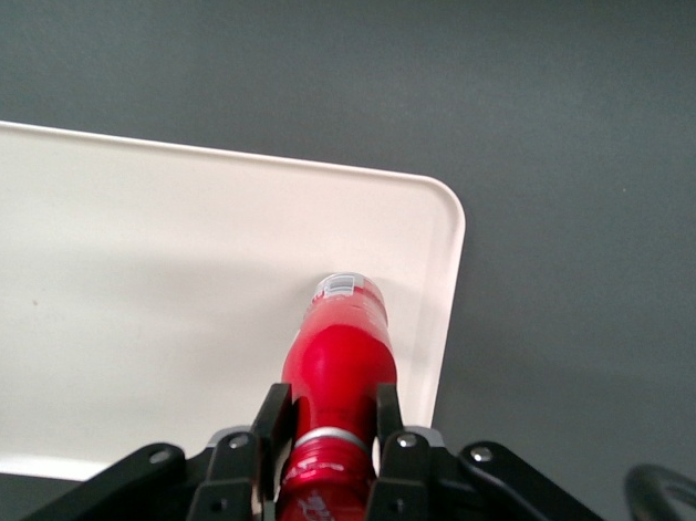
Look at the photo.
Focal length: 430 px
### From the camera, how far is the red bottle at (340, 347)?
about 16.7 cm

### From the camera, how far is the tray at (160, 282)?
about 31.7 cm

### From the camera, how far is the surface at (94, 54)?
about 29.2 cm

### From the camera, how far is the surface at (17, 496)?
about 34.6 cm

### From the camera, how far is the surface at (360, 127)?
about 30.1 cm

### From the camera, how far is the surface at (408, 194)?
about 30.7 cm

